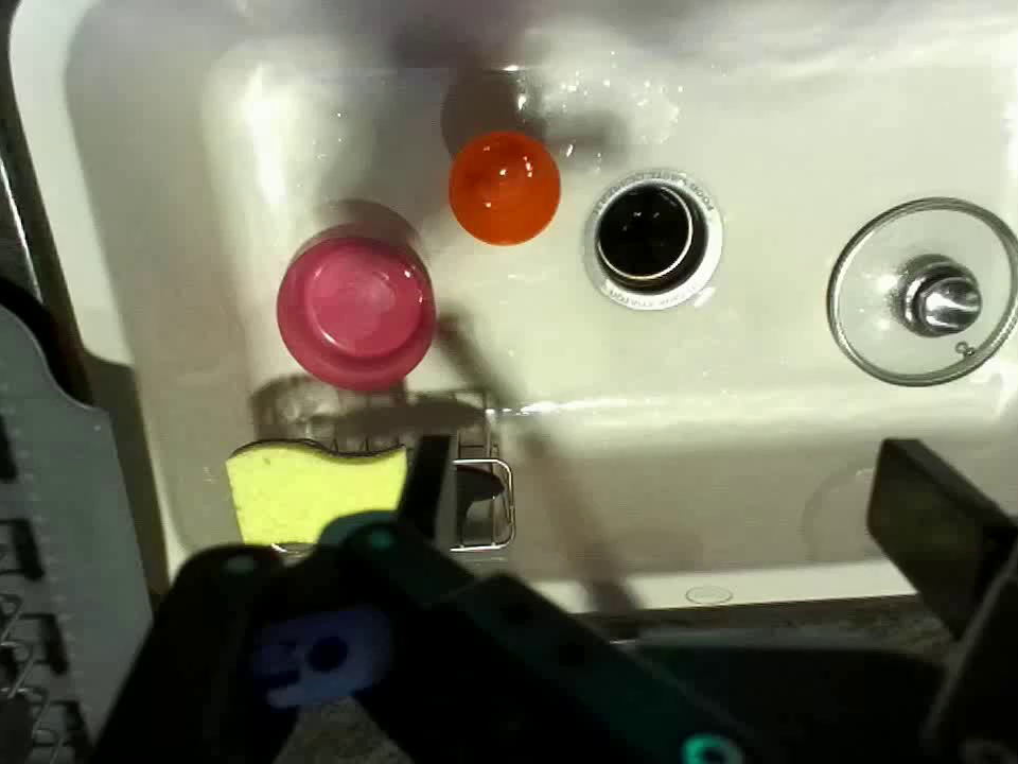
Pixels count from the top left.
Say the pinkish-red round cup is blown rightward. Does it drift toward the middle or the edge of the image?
the middle
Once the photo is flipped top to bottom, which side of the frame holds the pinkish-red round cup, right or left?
left
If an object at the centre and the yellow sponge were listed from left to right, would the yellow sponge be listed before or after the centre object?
before
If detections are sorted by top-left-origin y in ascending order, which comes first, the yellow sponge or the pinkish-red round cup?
the pinkish-red round cup
